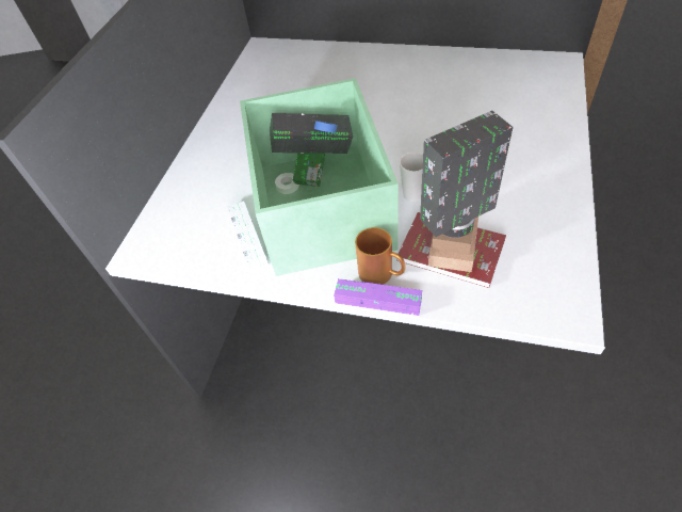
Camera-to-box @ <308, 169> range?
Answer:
135 centimetres
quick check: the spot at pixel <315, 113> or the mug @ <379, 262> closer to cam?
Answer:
The mug @ <379, 262>
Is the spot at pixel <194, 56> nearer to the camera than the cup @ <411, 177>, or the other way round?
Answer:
The cup @ <411, 177>
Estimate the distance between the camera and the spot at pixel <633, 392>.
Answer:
177 centimetres
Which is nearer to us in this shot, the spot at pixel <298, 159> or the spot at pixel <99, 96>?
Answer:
The spot at pixel <99, 96>
